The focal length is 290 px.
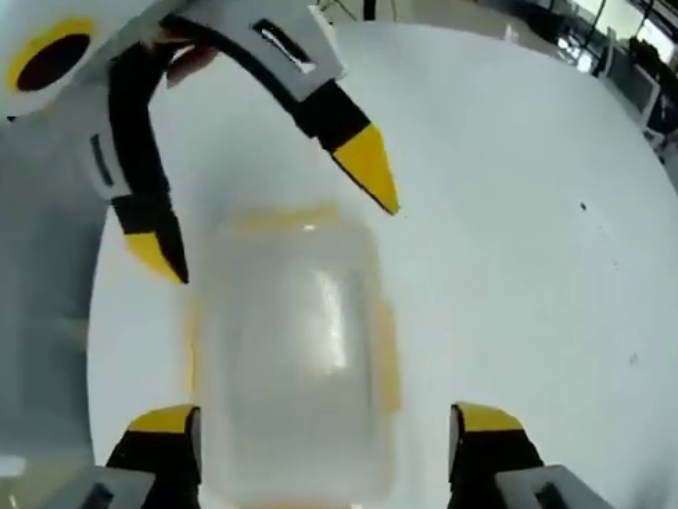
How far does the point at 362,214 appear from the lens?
0.267 m

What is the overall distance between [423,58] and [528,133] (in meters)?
0.215

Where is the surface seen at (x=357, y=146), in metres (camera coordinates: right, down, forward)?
(0.007, -0.042, 0.107)

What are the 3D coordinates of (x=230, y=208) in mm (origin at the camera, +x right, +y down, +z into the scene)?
(-103, -45, 267)

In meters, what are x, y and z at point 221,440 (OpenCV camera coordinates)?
(-0.090, 0.144, 0.181)

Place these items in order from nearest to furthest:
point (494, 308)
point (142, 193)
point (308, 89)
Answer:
point (308, 89)
point (142, 193)
point (494, 308)

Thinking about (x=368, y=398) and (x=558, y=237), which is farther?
(x=558, y=237)

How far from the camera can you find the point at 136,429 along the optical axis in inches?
2.65

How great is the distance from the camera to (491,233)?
263mm

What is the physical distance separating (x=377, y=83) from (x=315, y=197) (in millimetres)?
220

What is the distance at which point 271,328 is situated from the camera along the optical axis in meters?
0.222

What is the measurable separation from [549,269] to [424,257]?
0.146 metres

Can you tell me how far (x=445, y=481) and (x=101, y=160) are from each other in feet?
1.016

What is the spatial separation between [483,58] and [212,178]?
0.545m

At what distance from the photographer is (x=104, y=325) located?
21.3 centimetres

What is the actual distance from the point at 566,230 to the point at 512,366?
0.183 m

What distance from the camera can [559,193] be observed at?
0.295 m

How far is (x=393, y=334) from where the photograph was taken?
222 mm

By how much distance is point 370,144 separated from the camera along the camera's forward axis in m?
0.108

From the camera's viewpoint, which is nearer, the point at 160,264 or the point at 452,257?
the point at 160,264

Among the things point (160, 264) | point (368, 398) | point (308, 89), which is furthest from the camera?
point (368, 398)

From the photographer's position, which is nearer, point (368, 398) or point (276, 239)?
point (368, 398)

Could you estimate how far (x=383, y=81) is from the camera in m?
0.365
